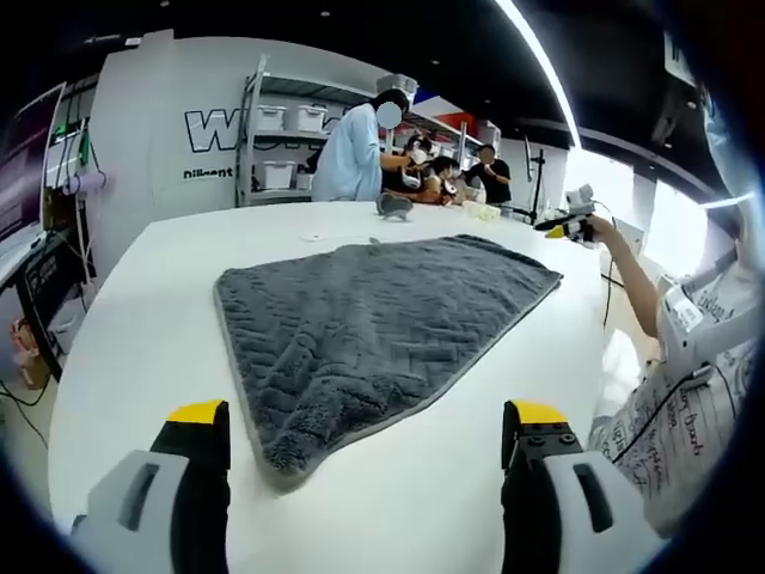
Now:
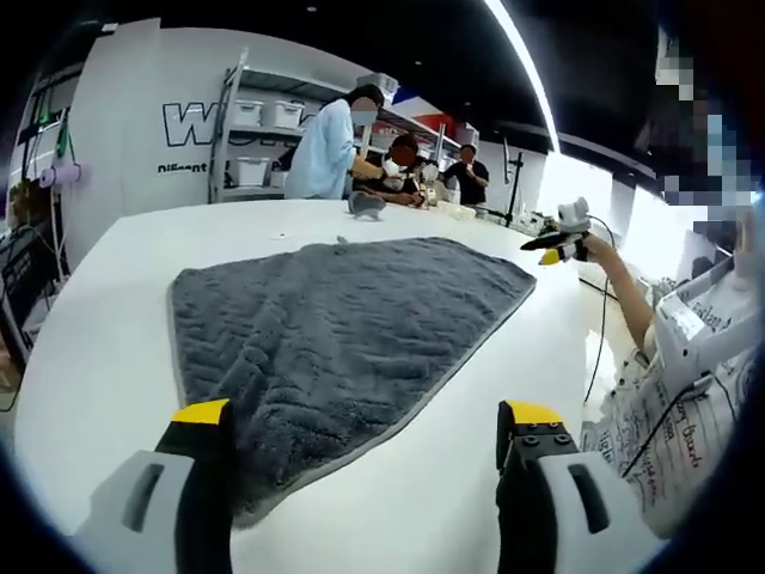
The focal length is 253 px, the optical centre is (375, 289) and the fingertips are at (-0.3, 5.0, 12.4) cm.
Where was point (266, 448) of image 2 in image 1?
[320, 411]
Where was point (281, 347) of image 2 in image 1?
[327, 336]
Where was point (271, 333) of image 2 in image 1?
[320, 323]
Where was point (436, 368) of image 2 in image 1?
[463, 354]
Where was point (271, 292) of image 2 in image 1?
[314, 289]
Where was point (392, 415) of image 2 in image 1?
[425, 390]
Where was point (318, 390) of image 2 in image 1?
[363, 366]
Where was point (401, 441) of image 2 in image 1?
[431, 414]
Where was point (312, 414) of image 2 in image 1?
[359, 383]
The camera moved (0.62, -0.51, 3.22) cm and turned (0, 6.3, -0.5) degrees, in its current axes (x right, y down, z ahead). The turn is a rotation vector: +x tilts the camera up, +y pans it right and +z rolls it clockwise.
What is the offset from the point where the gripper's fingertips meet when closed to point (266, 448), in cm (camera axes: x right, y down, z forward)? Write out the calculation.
Same point in image 1: (320, 411)
Lens distortion: too large to triangulate
Estimated depth ≈ 10.0 cm
Right of the camera ≈ -5.5 cm
Down from the camera ≈ 8.0 cm
From the fingertips = (right, down, depth) - fingertips = (-5.5, 8.0, 10.0) - (-0.3, 5.0, 12.4) = (-5.2, 3.0, -2.4) cm
Between the fingers? no
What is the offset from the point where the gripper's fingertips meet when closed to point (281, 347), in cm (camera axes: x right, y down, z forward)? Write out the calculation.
Same point in image 1: (327, 336)
Lens distortion: too large to triangulate
Estimated depth ≈ 19.1 cm
Right of the camera ≈ -7.6 cm
Down from the camera ≈ 4.7 cm
From the fingertips = (right, down, depth) - fingertips = (-7.6, 4.7, 19.1) - (-0.3, 5.0, 12.4) = (-7.3, -0.3, 6.7) cm
Between the fingers? no
